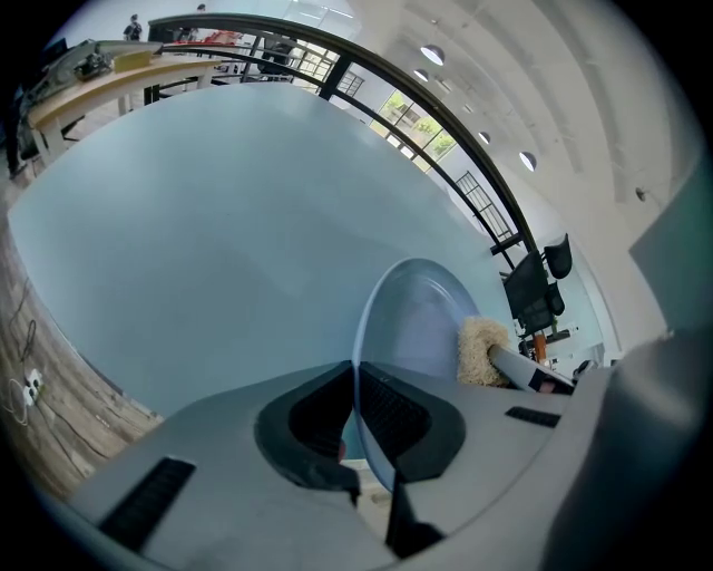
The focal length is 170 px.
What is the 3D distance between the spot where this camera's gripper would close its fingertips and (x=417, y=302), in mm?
107

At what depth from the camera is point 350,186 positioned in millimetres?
237

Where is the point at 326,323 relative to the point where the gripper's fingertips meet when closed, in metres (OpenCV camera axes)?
(-0.030, -0.018, 0.020)

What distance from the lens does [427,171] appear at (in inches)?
237.32

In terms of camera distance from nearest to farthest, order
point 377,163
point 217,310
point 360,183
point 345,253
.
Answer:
1. point 217,310
2. point 345,253
3. point 360,183
4. point 377,163

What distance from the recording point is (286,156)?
0.189m

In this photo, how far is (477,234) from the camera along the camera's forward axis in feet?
2.321

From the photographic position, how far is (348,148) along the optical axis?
30.2 centimetres

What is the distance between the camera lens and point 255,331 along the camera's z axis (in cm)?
10.0

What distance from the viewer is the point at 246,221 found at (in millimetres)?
126

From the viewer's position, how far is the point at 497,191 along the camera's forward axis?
696 mm

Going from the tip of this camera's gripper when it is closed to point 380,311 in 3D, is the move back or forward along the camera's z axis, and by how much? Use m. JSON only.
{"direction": "forward", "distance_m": 0.047}

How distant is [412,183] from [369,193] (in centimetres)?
26.3

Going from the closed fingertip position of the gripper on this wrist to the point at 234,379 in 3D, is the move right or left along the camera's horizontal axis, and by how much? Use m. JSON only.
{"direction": "left", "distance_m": 0.081}

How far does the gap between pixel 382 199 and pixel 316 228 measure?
0.548ft

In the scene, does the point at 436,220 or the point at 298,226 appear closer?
the point at 298,226

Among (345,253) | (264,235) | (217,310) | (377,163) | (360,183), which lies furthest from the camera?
(377,163)

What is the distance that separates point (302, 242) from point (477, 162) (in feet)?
3.257

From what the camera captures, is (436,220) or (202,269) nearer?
(202,269)

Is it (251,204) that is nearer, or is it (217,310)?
(217,310)

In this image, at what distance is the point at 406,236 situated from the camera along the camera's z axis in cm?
26.0

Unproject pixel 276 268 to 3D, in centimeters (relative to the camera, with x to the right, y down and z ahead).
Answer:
(-6.2, -0.9, 12.6)

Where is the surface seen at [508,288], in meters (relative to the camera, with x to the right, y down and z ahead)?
(0.784, 0.044, 0.672)

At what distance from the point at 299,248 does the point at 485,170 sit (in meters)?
1.026

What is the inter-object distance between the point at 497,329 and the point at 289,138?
404mm

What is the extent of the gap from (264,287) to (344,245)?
93mm

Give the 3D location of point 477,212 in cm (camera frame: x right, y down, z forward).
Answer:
(75.9, -41.5, 85.5)
